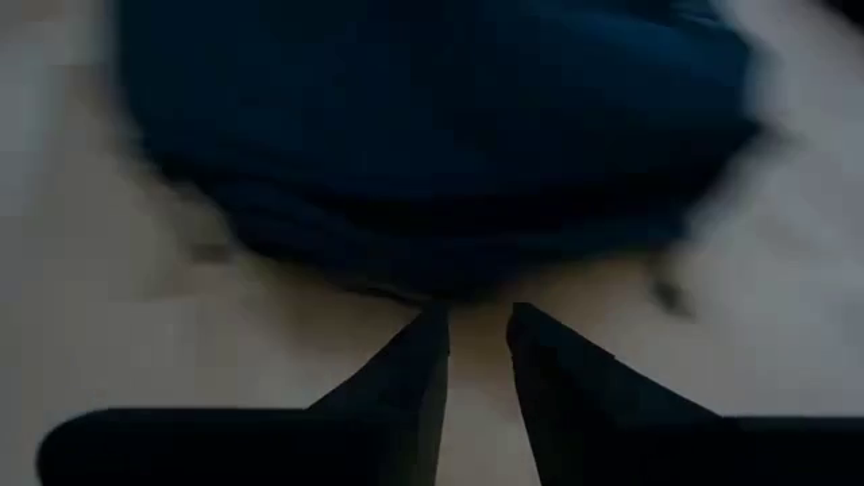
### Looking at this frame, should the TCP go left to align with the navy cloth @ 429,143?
yep

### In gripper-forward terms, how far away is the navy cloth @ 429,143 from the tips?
6.2 centimeters

